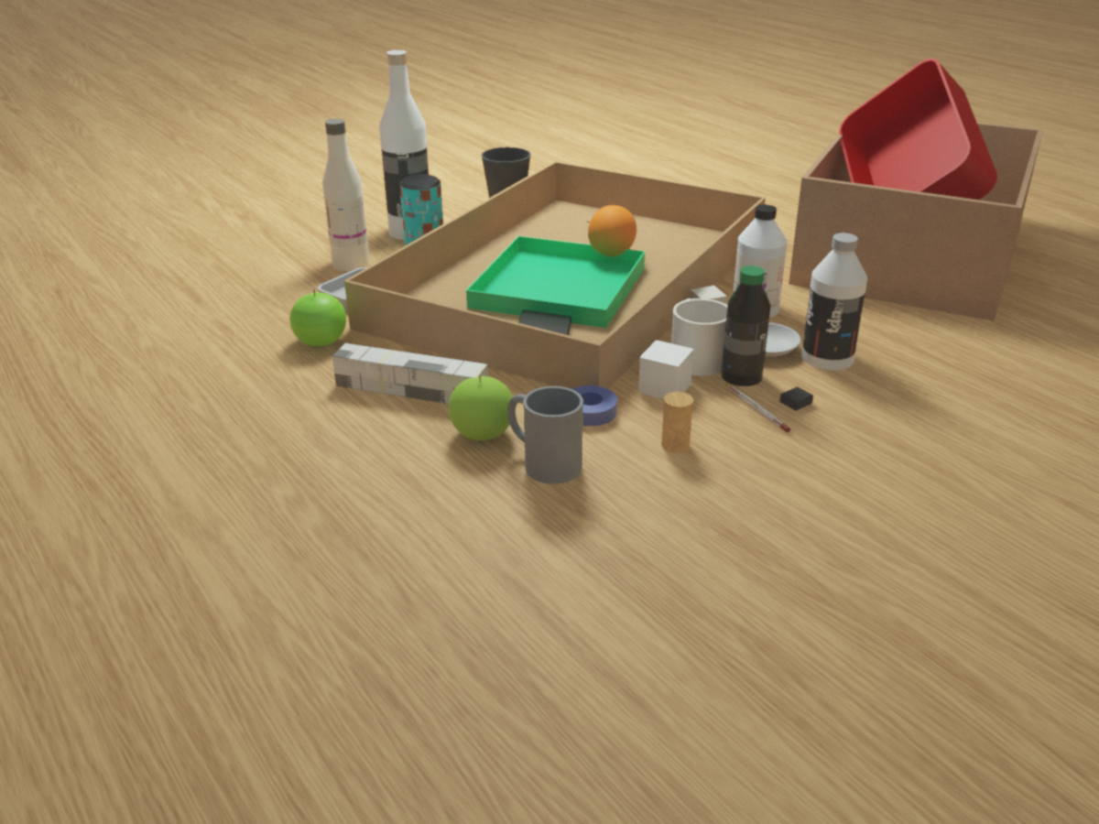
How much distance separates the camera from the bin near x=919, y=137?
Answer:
1.67 meters
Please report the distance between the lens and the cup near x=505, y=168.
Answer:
1.83 meters
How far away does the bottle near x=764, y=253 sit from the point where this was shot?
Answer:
1.46 meters
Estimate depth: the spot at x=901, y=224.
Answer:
1.50 meters
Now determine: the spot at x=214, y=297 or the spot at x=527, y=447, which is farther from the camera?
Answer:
the spot at x=214, y=297
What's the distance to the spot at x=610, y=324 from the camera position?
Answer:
1.50 meters
